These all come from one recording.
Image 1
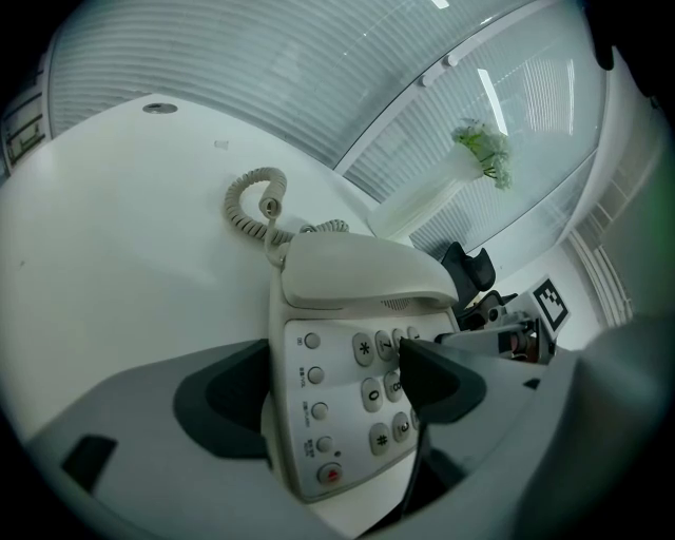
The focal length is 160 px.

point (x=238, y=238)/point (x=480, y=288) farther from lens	point (x=480, y=288)
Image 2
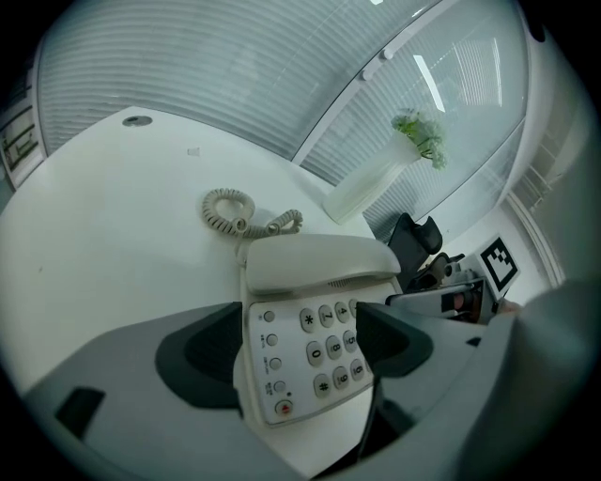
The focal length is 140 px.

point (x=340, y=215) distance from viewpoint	0.32 meters
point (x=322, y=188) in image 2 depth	0.40 meters
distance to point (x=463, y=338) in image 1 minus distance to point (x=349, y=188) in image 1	-0.24 meters
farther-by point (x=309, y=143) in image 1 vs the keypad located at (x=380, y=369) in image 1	0.22 meters
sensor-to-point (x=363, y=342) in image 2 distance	0.07 meters
